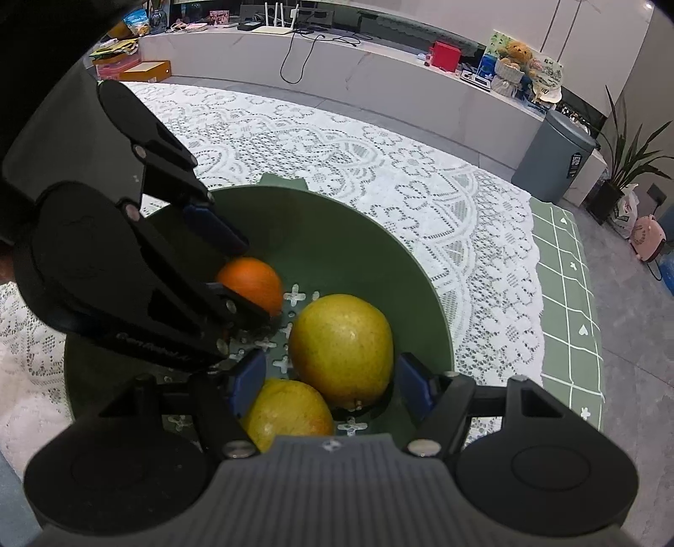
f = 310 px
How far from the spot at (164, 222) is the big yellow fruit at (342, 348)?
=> 13.0 cm
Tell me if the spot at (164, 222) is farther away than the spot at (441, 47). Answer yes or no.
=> no
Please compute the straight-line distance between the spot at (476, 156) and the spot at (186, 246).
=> 146.3 cm
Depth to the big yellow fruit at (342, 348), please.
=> 16.1 cm
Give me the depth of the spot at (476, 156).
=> 129.2 cm
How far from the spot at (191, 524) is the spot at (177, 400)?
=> 6.2 cm
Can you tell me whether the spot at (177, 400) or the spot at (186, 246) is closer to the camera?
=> the spot at (177, 400)
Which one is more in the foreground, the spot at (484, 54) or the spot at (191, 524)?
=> the spot at (191, 524)
